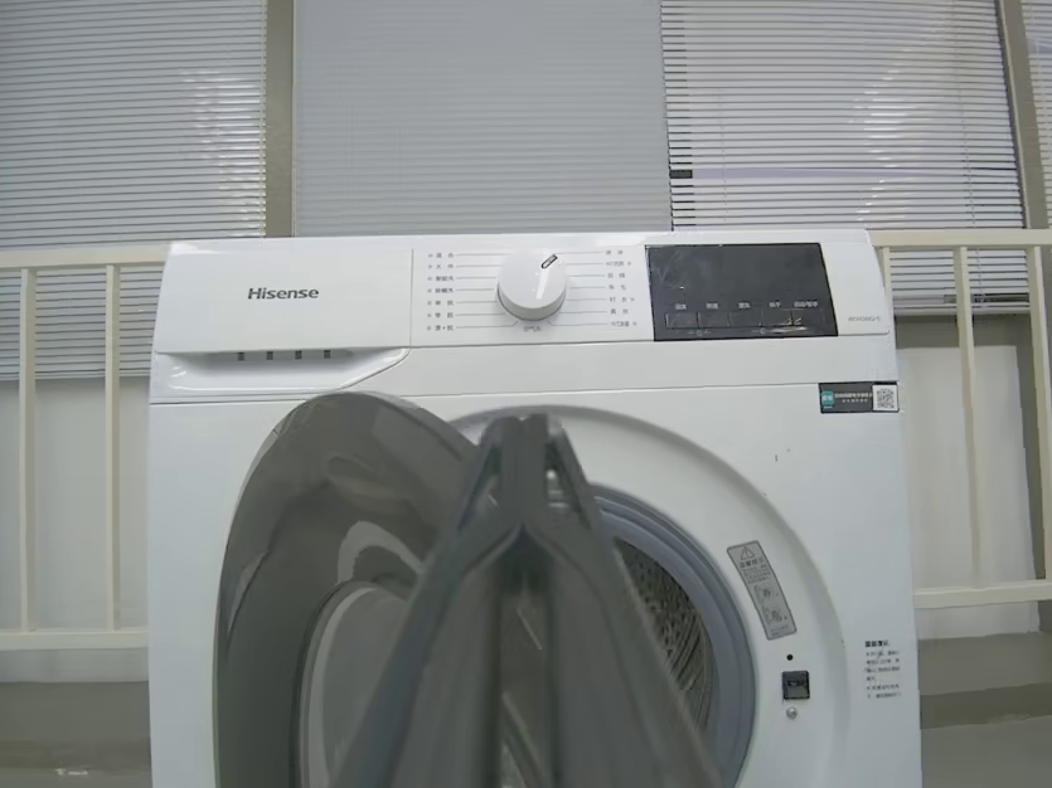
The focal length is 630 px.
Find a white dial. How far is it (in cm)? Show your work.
Pixel: (533, 278)
Endpoints: (498, 285), (566, 285)
Apparent size = 566 - 498 = 68 px
Actual size ≈ 5.5 cm
Depth = focal length · actual size / apparent size = 630 · 5.5 / 68 = 51.0 cm
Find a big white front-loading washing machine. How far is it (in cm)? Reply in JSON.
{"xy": [696, 341], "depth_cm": 51.6}
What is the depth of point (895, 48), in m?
1.417
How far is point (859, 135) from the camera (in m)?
1.401
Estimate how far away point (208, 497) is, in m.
0.472
